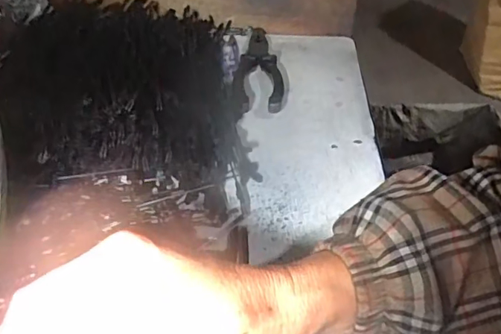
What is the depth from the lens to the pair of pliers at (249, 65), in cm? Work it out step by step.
Opposite edges: (260, 28), (240, 114)
Physical span across the line of sight ~ 9.6 cm
Apparent span = sqrt((260 - 240)**2 + (114 - 28)**2) = 88 px
Focal length ~ 500 px
Depth = focal length * physical span / apparent span = 500 * 9.6 / 88 = 54.5 cm
